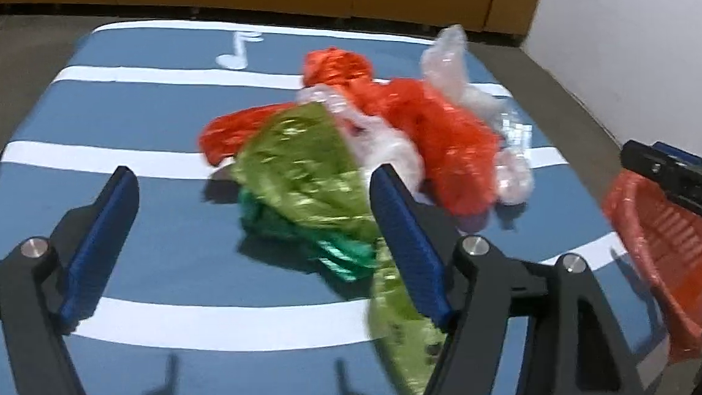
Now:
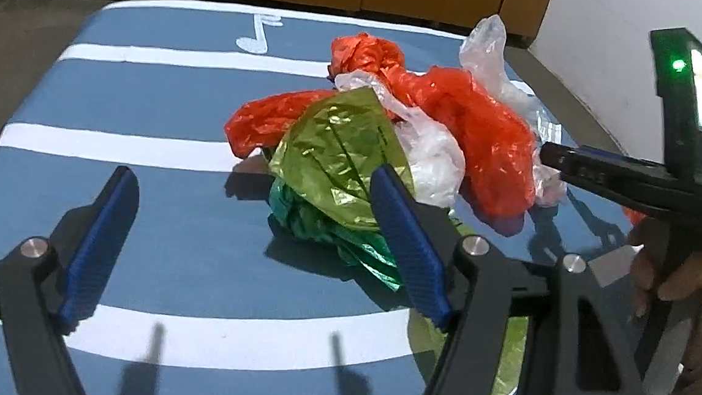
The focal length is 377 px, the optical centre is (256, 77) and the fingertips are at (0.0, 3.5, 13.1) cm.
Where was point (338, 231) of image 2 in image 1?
[297, 230]
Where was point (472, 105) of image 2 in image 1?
[429, 112]
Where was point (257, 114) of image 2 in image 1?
[227, 128]
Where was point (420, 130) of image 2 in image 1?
[377, 137]
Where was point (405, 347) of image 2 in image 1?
[361, 334]
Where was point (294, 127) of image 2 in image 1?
[254, 139]
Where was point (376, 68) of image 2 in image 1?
[342, 80]
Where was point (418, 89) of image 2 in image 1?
[381, 98]
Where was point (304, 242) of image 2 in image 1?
[270, 240]
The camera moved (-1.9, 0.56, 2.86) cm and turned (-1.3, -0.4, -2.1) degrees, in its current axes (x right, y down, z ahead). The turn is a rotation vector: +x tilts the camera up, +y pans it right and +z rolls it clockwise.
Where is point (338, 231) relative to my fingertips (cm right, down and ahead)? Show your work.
Same point in image 1: (297, 230)
Lens distortion: too large to triangulate
Depth ≈ 17.7 cm
Right of the camera ≈ 4.2 cm
Down from the camera ≈ 7.8 cm
Offset = (right, down, depth) - fingertips = (4.2, 7.8, 17.7) - (0.0, 3.5, 13.1) = (4.2, 4.3, 4.6) cm
Between the fingers? no
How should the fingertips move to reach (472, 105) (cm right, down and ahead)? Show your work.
Same point in image 1: (429, 112)
Lens distortion: too large to triangulate
Depth ≈ 23.0 cm
Right of the camera ≈ 15.0 cm
Down from the camera ≈ 1.9 cm
Offset = (right, down, depth) - fingertips = (15.0, 1.9, 23.0) - (0.0, 3.5, 13.1) = (15.0, -1.6, 9.9) cm
Between the fingers? no
